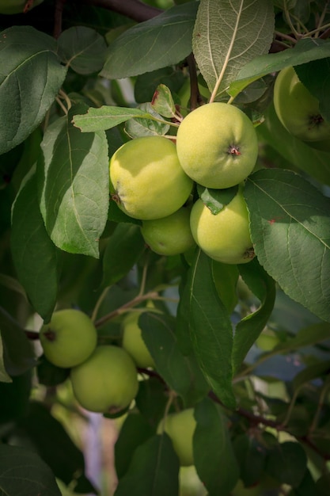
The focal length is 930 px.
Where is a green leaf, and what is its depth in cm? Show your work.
Pixel: (210, 328)
Edges: (196, 252), (226, 406)
Size in pixels = √((226 - 196)² + (406 - 252)²) = 157 px
True size ≈ 10.7 cm
Depth = focal length · true size / size in pixels = 930 · 10.7 / 157 = 63.4 cm
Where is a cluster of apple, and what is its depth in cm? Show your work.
Pixel: (176, 177)
Edges: (163, 254), (220, 102)
Size in pixels = √((220 - 163)² + (254 - 102)²) = 162 px
True size ≈ 10.0 cm
Depth = focal length · true size / size in pixels = 930 · 10.0 / 162 = 57.4 cm
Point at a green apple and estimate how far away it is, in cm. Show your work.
Pixel: (217, 145)
Edges: (206, 104), (228, 187)
Size in pixels = √((228 - 206)² + (187 - 104)²) = 86 px
True size ≈ 5.1 cm
Depth = focal length · true size / size in pixels = 930 · 5.1 / 86 = 55.2 cm
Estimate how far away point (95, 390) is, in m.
0.81
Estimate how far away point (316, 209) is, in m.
0.58
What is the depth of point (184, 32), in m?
0.64
